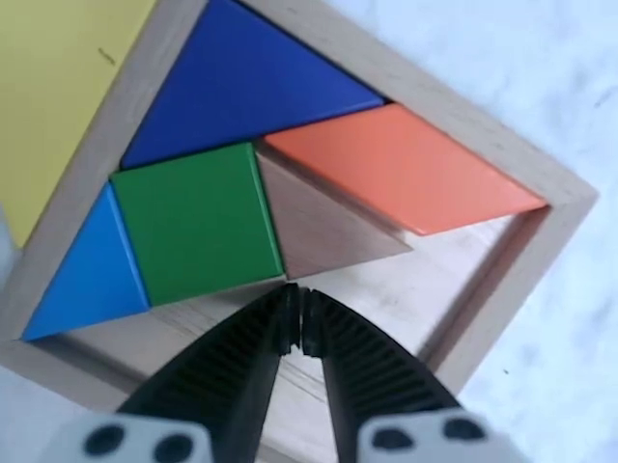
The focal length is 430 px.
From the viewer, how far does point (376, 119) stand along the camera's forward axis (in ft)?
0.361

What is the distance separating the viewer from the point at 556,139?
0.124 meters

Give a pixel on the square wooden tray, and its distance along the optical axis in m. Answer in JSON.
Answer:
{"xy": [507, 284], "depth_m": 0.121}

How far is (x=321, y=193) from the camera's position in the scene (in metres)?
0.111

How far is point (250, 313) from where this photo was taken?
0.108 m

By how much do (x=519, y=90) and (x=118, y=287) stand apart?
4.73 inches

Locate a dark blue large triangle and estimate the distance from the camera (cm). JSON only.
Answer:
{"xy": [242, 87], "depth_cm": 10.7}

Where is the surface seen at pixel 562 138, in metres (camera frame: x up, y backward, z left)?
(0.027, -0.124, -0.069)

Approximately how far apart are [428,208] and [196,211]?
6.0cm

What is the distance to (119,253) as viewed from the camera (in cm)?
11.2

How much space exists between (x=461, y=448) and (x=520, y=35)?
0.106 metres

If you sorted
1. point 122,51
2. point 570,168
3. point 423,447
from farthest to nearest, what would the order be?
point 570,168, point 122,51, point 423,447

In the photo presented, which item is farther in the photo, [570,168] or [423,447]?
[570,168]

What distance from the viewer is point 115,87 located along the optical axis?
0.106 m

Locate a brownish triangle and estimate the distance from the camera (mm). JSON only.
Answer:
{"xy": [323, 227], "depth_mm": 113}

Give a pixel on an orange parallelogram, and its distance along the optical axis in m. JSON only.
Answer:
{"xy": [406, 164], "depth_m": 0.112}

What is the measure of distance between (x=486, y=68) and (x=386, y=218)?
49mm

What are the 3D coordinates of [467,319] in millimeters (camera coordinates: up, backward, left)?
(-25, -124, -42)

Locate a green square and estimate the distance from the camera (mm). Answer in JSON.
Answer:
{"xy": [194, 222], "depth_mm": 111}

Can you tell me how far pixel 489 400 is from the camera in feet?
0.443

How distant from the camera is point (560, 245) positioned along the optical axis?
0.120 meters

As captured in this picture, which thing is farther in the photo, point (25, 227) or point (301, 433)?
point (301, 433)

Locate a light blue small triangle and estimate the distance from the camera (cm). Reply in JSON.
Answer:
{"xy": [88, 280], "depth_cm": 11.2}
